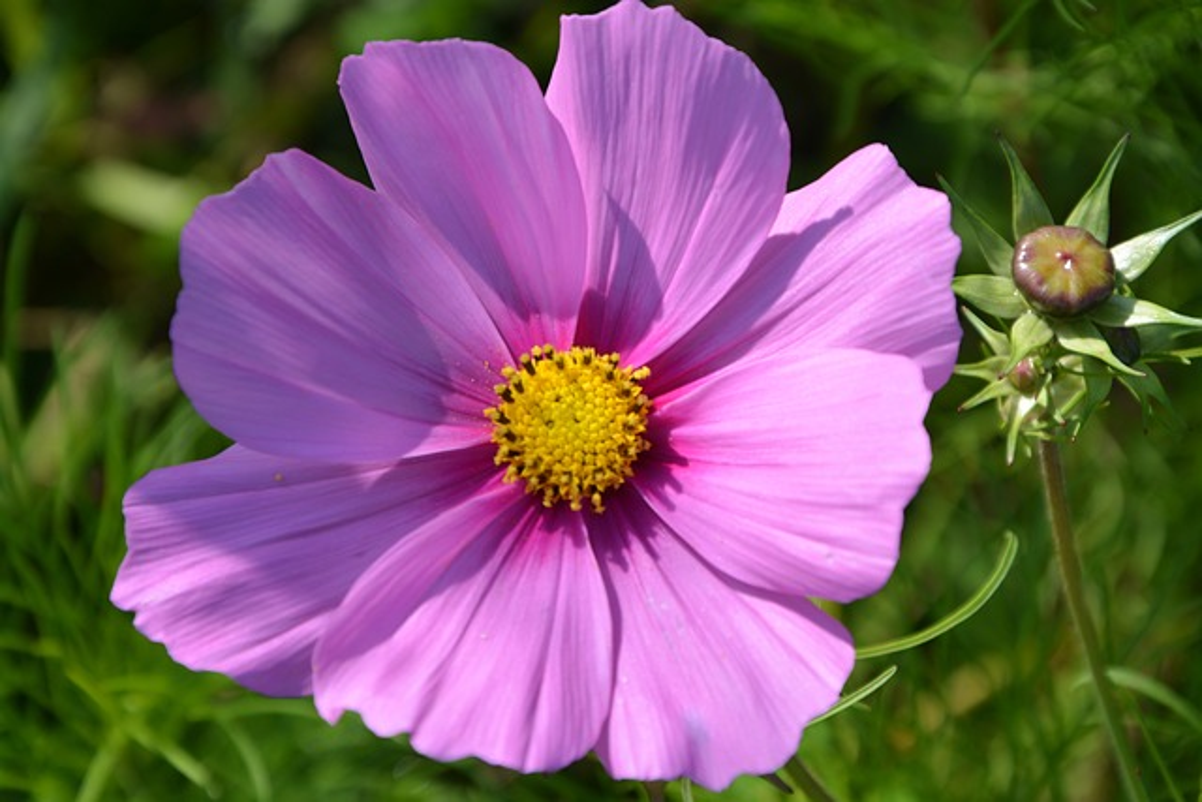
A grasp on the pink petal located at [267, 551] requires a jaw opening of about 0.02 meters.
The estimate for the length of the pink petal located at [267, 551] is 0.04 meters.
